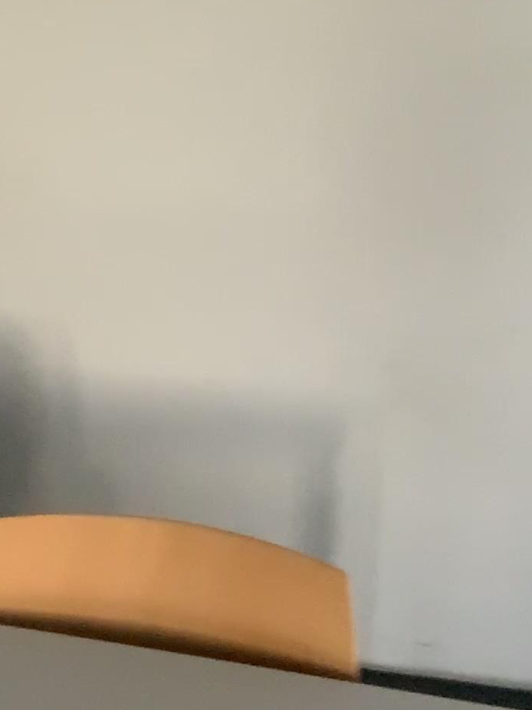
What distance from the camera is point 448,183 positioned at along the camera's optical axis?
1.85 m

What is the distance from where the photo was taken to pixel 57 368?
6.88 ft

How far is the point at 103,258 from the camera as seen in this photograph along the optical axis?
1988 mm

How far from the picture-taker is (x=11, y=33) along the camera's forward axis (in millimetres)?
1839

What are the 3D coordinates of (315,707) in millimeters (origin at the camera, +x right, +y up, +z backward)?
(45, -327, -1156)

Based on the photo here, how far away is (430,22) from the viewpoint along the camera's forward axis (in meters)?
1.75

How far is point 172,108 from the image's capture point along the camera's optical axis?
1859mm

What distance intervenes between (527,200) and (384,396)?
0.39 m

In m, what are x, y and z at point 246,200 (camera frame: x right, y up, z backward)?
(-0.03, 0.24, -1.91)

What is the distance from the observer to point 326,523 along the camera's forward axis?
2.15 meters

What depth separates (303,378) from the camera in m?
2.03

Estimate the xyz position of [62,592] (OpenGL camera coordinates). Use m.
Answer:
(-0.21, -0.25, -1.28)

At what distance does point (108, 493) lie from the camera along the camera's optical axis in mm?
2201
